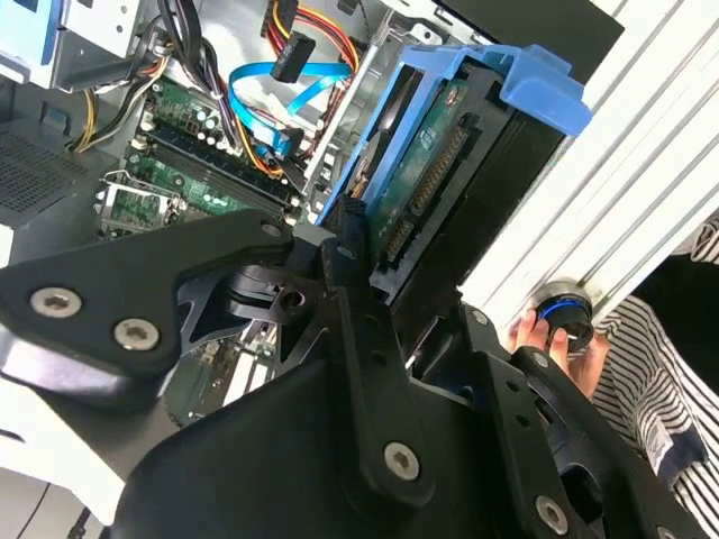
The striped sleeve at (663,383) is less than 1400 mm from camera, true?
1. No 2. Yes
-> 2
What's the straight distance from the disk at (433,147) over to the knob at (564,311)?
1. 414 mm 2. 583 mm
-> 1
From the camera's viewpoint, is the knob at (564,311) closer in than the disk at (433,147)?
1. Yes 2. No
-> 2
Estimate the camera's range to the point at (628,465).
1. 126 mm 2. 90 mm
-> 2
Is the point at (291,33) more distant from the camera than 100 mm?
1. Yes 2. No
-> 1
